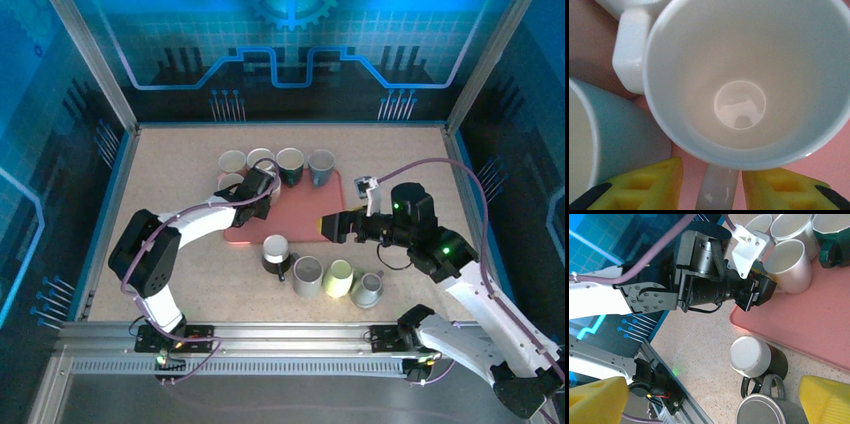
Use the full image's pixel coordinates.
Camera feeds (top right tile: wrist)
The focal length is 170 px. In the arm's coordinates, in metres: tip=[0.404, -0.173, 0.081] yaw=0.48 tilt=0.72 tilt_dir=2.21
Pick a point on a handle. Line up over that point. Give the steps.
Handle: at (716, 190)
Spot straight below the gripper: (711, 167)
Offset right in the image ≈ 0.004 m
Offset up in the image ≈ -0.010 m
Image right, in the arm's axes = (cos(yaw), sin(yaw)) = (cos(0.48), sin(0.48)) = (0.887, 0.462)
Image up, in the arm's axes = (-sin(yaw), cos(yaw)) = (-0.462, 0.887)
Move = offset right · image right + offset up · image up = 0.004 · (0.887, 0.462) + (-0.010) · (-0.462, 0.887) = (0.008, -0.007) m
Target = tip + move = (0.404, -0.173) + (0.008, -0.007) = (0.412, -0.180) m
Distance to move = √(0.008² + (-0.007)²) = 0.011 m
Lined up before the move (within 0.02 m)? 0.011 < 0.02, so yes
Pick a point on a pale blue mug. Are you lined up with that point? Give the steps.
Pale blue mug: at (621, 131)
Spot straight below the gripper: (711, 167)
Offset right in the image ≈ -0.040 m
Offset up in the image ≈ 0.017 m
Image right, in the arm's axes = (cos(yaw), sin(yaw)) = (cos(0.48), sin(0.48)) = (0.887, 0.462)
Image up, in the arm's axes = (-sin(yaw), cos(yaw)) = (-0.462, 0.887)
Move = offset right · image right + offset up · image up = -0.040 · (0.887, 0.462) + 0.017 · (-0.462, 0.887) = (-0.043, -0.003) m
Target = tip + move = (0.404, -0.173) + (-0.043, -0.003) = (0.361, -0.176) m
Distance to move = √((-0.043)² + (-0.003)²) = 0.043 m
Lined up (within 0.02 m)? 0.043 ≥ 0.02, so no
